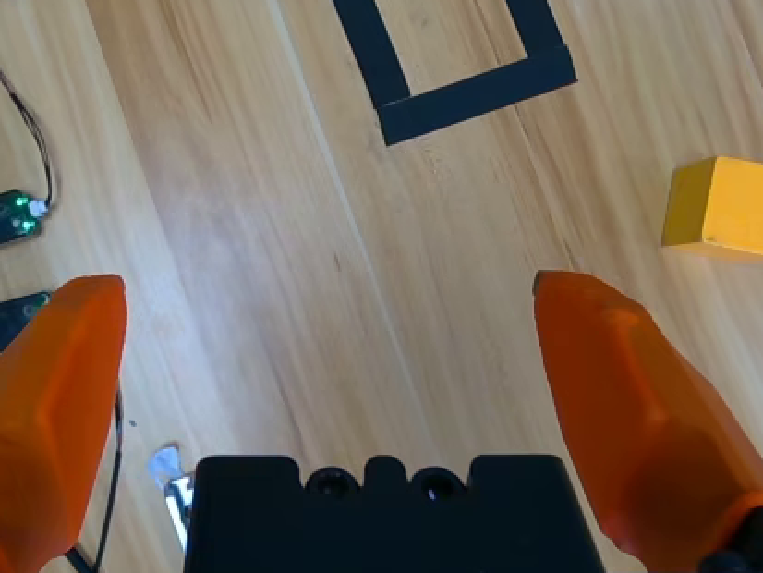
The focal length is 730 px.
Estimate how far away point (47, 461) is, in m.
0.100
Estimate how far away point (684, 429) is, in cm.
9.8
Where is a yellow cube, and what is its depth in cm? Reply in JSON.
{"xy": [732, 206], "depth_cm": 32.2}
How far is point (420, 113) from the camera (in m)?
0.364
